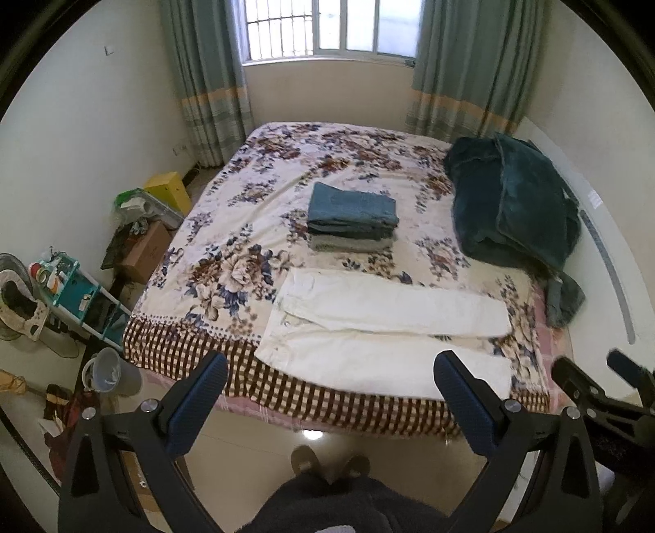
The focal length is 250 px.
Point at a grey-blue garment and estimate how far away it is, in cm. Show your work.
Position in the image: (344, 213)
Edge pixels: (308, 206), (397, 224)
Apparent span = sqrt((397 - 308)^2 + (224 - 206)^2) = 91 px
Physical span: about 31.8 cm
Distance = focal length * physical span / apparent span = 250 * 31.8 / 91 = 87.4 cm
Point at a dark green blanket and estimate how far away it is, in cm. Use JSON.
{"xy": [515, 210], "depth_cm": 74.7}
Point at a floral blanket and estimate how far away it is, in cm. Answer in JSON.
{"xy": [210, 293], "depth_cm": 84.5}
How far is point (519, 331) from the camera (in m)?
0.770
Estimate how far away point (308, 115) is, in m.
1.768
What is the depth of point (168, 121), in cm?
155.3
